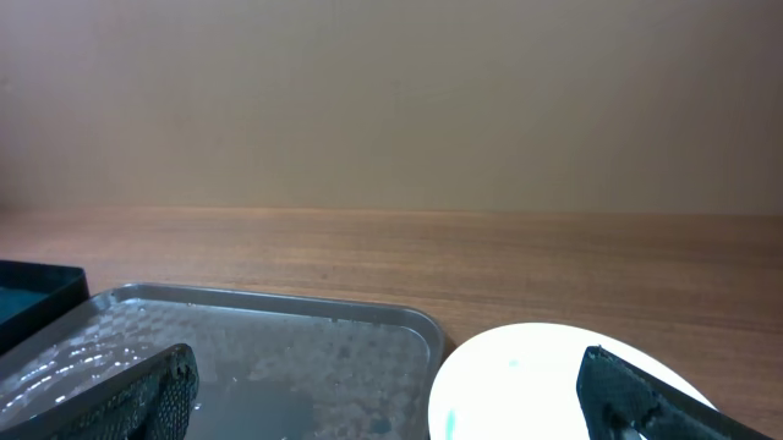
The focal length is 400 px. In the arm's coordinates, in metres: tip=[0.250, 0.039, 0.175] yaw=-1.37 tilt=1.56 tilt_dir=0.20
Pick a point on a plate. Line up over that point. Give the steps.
Plate: at (537, 379)
Where the gripper would land: below the picture
Error right in the picture ~ 0.103 m
Error up in the picture ~ 0.158 m
Picture right, in the arm's axes = (cos(yaw), sin(yaw)) = (cos(-1.37), sin(-1.37)) = (0.199, -0.980)
Picture up, in the arm's axes = (-sin(yaw), cos(yaw)) = (0.980, 0.199)
Move = error right * picture right + error up * picture up = 0.103 * (0.199, -0.980) + 0.158 * (0.980, 0.199) = (0.175, -0.069) m
Target = tip + move = (0.250, 0.039) + (0.175, -0.069) = (0.425, -0.030) m
Length of the move = sqrt(0.175**2 + (-0.069)**2) = 0.188 m
Lined up before the move (within 0.02 m)? 0.188 >= 0.02, so no
